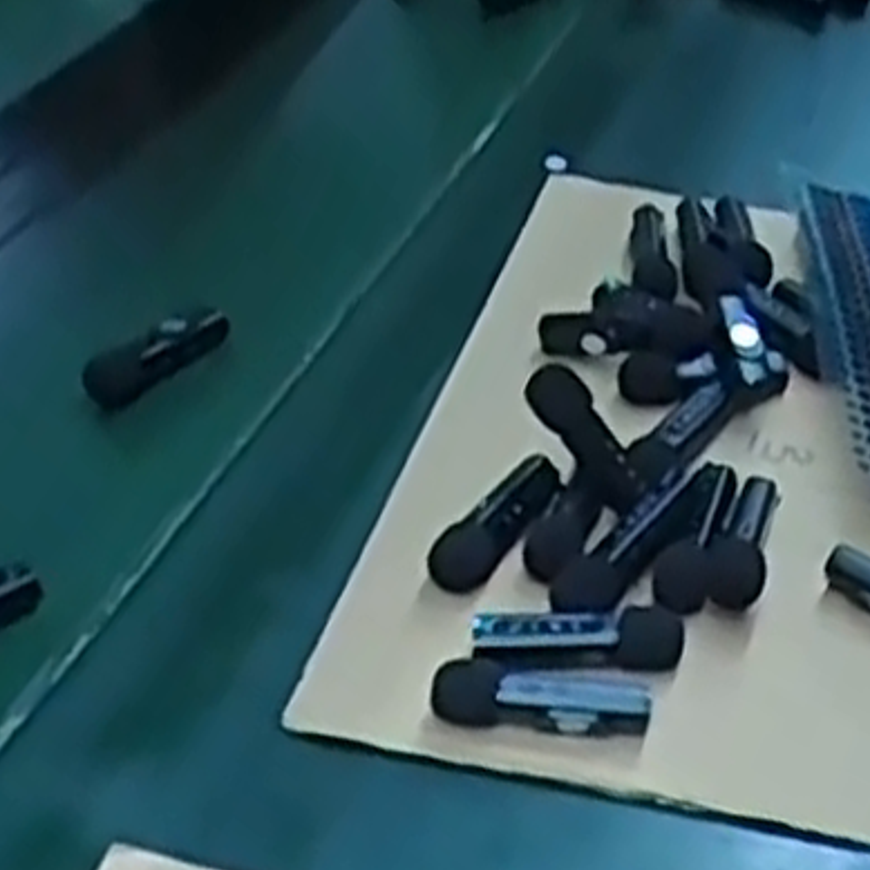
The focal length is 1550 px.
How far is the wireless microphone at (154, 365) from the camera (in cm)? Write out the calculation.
Opposite edges: (88, 396), (219, 310)
Physical size across the line of sight ≈ 6.2 cm
Size in pixels = sqrt((219 - 88)^2 + (396 - 310)^2) = 157 px
Depth = focal length * physical size / size in pixels = 1550 * 6.2 / 157 = 61.2 cm
